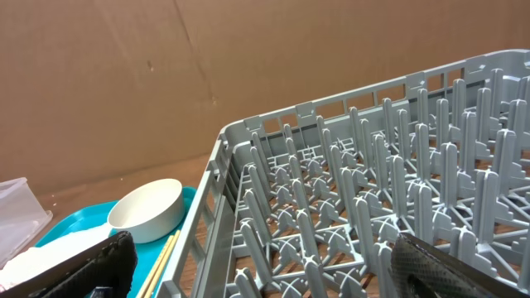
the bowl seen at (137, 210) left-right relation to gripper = left
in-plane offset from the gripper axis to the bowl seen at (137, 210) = 21.7 centimeters to the left; 21.7 centimeters down
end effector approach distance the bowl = 30.0 centimeters
